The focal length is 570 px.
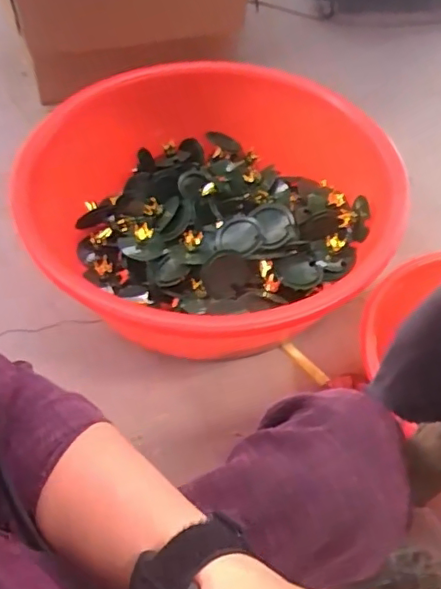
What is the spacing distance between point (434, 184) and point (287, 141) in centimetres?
36.4

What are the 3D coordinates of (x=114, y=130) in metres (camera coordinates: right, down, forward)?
(-0.187, -0.289, 0.991)

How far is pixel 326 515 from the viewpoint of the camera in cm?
36.1

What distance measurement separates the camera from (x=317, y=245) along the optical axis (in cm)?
92.0

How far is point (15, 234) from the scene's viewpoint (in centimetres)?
100.4

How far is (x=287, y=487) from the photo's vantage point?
1.200ft

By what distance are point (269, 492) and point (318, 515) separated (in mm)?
33

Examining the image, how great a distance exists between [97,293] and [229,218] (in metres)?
0.274

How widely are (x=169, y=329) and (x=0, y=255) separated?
458 mm

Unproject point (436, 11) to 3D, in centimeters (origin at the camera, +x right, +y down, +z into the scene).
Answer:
(55.7, -73.1, 146.6)

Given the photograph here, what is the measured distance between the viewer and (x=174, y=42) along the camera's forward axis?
3.538ft

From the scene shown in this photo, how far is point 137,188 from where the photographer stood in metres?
0.969

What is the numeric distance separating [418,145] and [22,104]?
83.8 centimetres

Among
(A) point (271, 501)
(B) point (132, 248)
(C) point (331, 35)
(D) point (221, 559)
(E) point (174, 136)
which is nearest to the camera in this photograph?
(D) point (221, 559)

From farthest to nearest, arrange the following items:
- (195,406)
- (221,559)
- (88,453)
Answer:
1. (195,406)
2. (88,453)
3. (221,559)

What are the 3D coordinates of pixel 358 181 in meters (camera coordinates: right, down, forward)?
(0.251, -0.206, 1.036)

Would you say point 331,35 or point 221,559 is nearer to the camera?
point 221,559

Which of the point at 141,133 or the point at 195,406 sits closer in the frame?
the point at 195,406

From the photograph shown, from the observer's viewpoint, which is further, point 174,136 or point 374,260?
point 174,136

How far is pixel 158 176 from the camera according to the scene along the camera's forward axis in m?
0.976

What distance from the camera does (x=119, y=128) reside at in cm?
99.1

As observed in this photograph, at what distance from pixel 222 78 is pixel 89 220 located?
1.101 feet

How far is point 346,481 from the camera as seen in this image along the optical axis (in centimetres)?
35.9
